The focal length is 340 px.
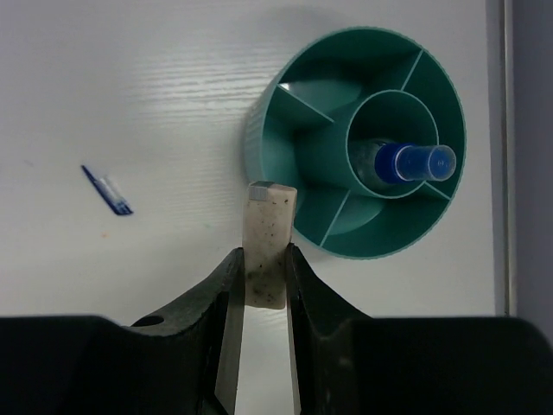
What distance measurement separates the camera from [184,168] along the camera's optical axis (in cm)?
28.2

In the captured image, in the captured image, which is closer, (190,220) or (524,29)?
(190,220)

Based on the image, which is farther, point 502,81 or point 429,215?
point 502,81

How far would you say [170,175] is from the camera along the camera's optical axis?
0.28 metres

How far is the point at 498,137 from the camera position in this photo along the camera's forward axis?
14.99 inches

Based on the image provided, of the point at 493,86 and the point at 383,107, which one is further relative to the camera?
the point at 493,86

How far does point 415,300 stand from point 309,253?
0.14 metres

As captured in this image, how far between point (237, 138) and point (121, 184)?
0.330 feet

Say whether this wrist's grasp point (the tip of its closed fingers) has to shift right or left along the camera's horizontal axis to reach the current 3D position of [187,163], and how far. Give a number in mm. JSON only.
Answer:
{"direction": "left", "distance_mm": 69}

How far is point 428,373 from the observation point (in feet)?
0.10

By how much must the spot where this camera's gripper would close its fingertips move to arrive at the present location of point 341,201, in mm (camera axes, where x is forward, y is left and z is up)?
(73, -46, 25)

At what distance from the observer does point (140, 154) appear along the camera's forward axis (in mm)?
272

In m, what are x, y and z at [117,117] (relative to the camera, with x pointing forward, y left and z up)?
(0.264, 0.125, 0.072)

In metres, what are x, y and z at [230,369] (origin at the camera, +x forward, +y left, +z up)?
(0.091, 0.013, -0.043)

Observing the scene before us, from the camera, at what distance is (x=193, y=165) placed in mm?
284

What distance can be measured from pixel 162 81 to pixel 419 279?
31.3 centimetres

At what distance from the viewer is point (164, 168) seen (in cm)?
27.8

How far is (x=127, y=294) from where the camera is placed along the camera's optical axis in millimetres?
281

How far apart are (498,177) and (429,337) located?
16.81 inches

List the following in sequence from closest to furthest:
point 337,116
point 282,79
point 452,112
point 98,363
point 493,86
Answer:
point 98,363
point 337,116
point 452,112
point 282,79
point 493,86

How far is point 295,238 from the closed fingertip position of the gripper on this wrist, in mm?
168

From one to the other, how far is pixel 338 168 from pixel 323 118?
32 mm

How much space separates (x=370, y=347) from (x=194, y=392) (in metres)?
0.04

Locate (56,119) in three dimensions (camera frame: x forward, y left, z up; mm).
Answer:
(253, 166, 68)

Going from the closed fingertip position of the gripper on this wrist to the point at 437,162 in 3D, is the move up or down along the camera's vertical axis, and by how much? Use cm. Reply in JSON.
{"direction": "up", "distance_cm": 4.1}

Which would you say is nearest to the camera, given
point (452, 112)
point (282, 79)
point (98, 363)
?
point (98, 363)

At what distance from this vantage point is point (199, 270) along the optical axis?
0.29 metres
